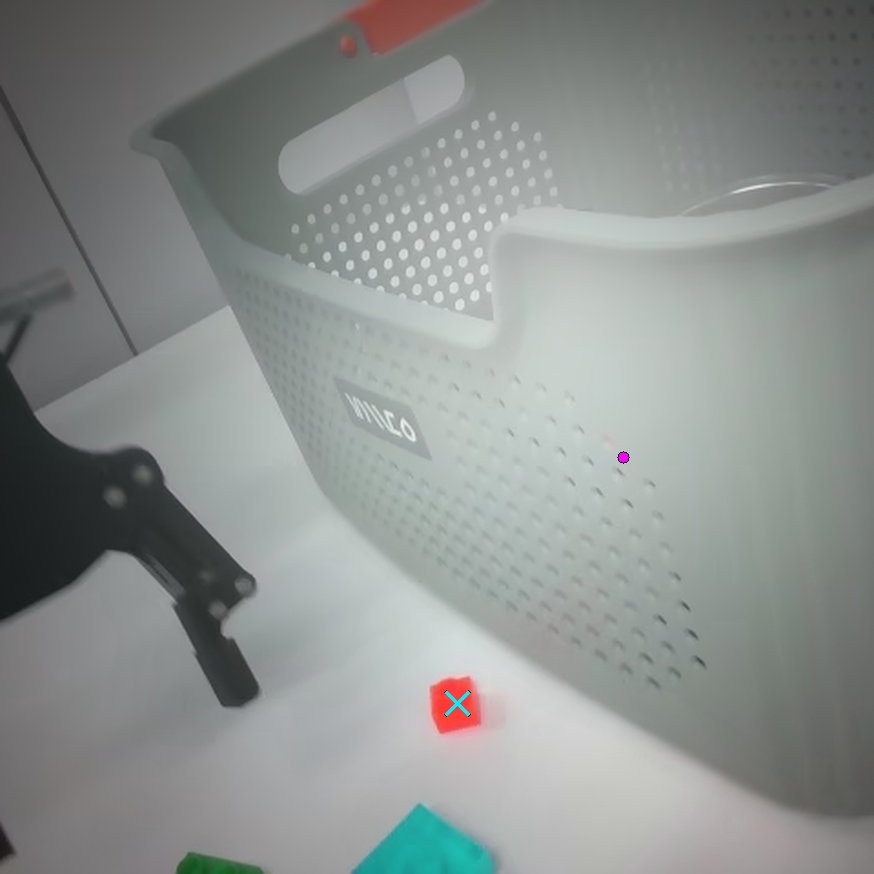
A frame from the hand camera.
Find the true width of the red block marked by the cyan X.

1.7 centimeters.

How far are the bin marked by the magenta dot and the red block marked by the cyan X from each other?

15.2 centimeters.

